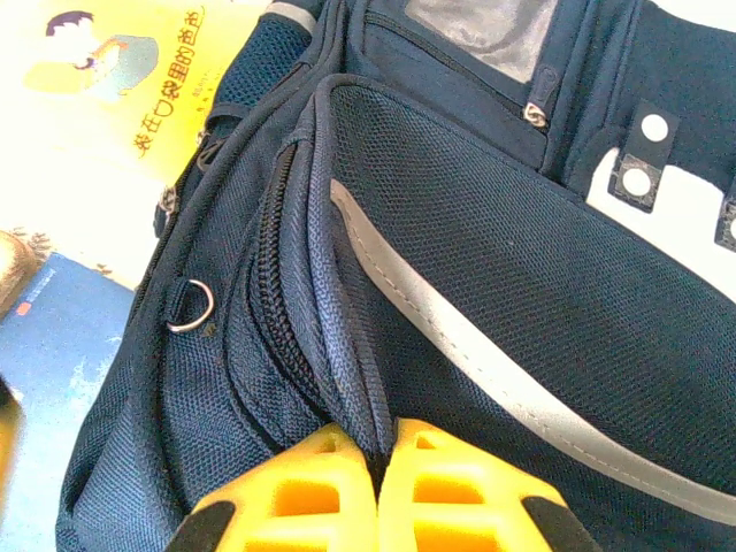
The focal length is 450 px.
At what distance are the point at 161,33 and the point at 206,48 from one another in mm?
44

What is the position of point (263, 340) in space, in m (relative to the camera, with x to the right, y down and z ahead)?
(-0.025, 0.015, 0.104)

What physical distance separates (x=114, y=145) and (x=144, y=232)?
3.12 inches

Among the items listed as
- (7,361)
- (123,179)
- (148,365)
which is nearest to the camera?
(148,365)

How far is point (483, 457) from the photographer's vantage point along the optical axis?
2.98 inches

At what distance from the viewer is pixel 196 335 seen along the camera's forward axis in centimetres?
11.2

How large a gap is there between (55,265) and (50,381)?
0.07 meters

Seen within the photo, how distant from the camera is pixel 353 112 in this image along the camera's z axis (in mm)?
147

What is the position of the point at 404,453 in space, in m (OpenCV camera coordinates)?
(0.006, 0.030, 0.077)

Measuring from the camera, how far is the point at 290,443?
0.10 metres

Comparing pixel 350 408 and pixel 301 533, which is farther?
pixel 350 408

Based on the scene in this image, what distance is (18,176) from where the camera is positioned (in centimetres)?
31.4

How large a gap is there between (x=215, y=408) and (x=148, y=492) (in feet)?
0.07

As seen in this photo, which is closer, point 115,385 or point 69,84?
point 115,385

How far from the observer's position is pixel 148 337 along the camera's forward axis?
0.363ft

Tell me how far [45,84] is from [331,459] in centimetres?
40.5

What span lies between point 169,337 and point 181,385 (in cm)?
1.3

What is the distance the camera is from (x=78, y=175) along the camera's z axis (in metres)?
0.31

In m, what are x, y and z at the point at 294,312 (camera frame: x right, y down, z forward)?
(-0.017, 0.008, 0.098)

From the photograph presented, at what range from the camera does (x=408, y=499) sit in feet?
0.21

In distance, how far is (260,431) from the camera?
0.10 meters

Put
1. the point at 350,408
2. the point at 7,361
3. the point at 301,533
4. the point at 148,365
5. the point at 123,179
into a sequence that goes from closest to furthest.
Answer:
the point at 301,533, the point at 350,408, the point at 148,365, the point at 7,361, the point at 123,179

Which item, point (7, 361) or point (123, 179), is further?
point (123, 179)
